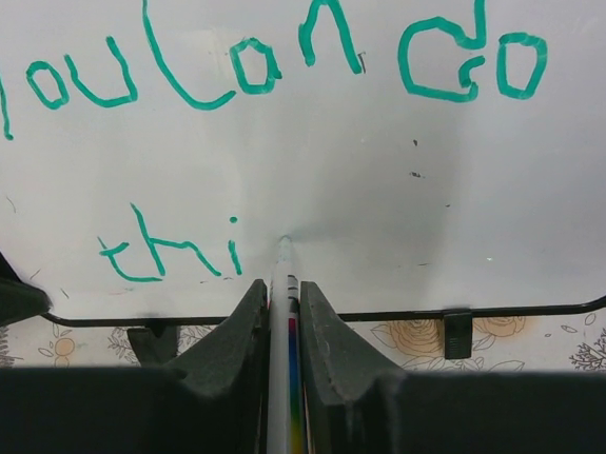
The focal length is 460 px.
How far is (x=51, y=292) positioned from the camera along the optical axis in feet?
0.769

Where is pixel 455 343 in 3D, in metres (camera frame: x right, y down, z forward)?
(0.073, 0.056, 0.219)

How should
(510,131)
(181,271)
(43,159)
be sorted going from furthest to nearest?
(181,271)
(43,159)
(510,131)

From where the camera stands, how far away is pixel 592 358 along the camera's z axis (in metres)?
0.235

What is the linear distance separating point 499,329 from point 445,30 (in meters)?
0.166

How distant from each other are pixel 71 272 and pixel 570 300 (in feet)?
0.777

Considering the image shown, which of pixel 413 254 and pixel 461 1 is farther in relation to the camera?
pixel 413 254

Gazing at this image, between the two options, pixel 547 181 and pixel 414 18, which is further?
pixel 547 181

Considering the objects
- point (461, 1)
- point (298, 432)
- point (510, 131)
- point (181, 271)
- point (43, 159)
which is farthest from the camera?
point (181, 271)

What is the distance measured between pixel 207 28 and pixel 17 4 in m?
0.063

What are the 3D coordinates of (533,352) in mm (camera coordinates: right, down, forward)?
(121, 66, 239)

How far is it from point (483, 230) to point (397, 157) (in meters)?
0.049

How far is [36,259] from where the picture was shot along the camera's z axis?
0.219m

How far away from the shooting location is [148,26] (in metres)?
0.147

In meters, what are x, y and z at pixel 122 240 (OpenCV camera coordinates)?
(-0.083, 0.006, 0.206)

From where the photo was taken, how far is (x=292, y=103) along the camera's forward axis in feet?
0.521

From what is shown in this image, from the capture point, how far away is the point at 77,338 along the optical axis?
10.67 inches

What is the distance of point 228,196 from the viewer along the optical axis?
185 millimetres

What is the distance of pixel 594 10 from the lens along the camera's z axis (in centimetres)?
13.6

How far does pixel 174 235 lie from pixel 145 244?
0.054 ft

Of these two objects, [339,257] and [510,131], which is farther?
[339,257]

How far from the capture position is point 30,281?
231 mm

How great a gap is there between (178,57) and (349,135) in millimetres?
64
